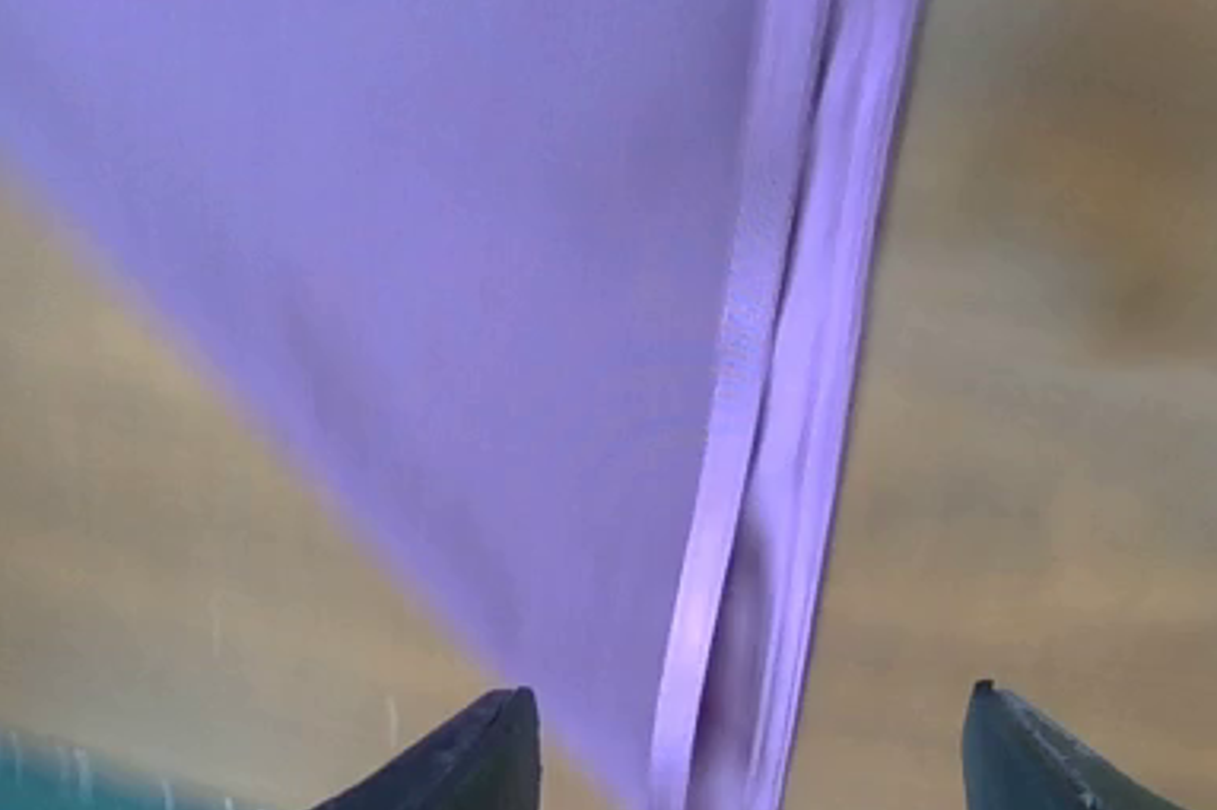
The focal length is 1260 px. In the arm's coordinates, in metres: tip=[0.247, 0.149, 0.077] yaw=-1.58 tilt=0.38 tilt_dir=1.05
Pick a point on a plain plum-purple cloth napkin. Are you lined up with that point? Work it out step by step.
Plain plum-purple cloth napkin: pixel (468, 100)
Spot straight below the gripper: (892, 413)
Offset right in the image ≈ -0.067 m
Offset up in the image ≈ 0.043 m
Image right, in the arm's axes = (cos(yaw), sin(yaw)) = (cos(-1.58), sin(-1.58)) = (-0.009, -1.000)
Image up, in the arm's axes = (-sin(yaw), cos(yaw)) = (1.000, -0.009)
Move = offset right · image right + offset up · image up = -0.067 · (-0.009, -1.000) + 0.043 · (1.000, -0.009) = (0.044, 0.067) m
Target = tip + move = (0.247, 0.149) + (0.044, 0.067) = (0.291, 0.216) m
Length of the move = √(0.044² + 0.067²) = 0.080 m
Lined up (within 0.02 m)? 0.080 ≥ 0.02, so no
